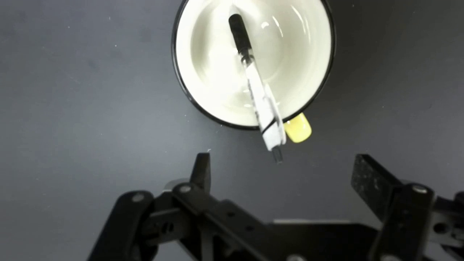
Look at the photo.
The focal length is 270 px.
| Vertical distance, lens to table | 249 millimetres |
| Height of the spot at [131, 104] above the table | 0 millimetres |
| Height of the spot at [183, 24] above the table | 86 millimetres |
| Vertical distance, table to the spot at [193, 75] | 81 millimetres |
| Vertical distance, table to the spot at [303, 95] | 84 millimetres |
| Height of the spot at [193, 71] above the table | 79 millimetres |
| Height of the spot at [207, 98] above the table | 84 millimetres |
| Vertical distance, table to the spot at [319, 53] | 82 millimetres |
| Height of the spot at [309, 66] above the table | 75 millimetres |
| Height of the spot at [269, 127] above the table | 100 millimetres |
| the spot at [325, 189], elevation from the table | 0 millimetres |
